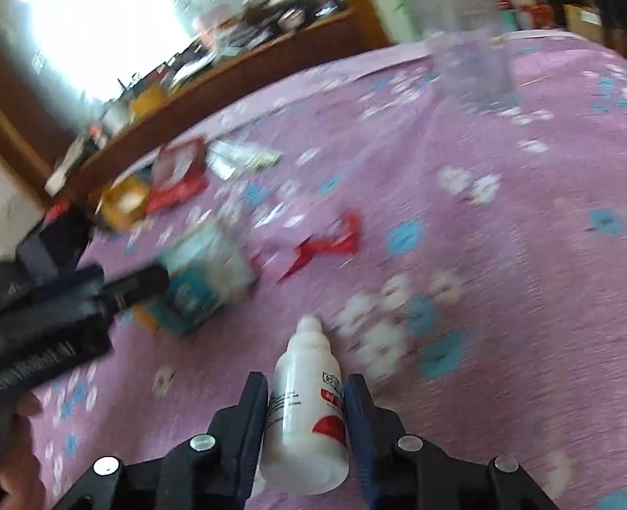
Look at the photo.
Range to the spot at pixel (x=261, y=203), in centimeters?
29.2cm

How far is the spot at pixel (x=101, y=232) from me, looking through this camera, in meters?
0.414m

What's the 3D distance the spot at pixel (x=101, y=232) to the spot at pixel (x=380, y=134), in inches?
15.9in

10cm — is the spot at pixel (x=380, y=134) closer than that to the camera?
no

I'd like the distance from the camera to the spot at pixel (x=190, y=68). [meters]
0.690m

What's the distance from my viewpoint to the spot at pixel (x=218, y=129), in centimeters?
49.9cm

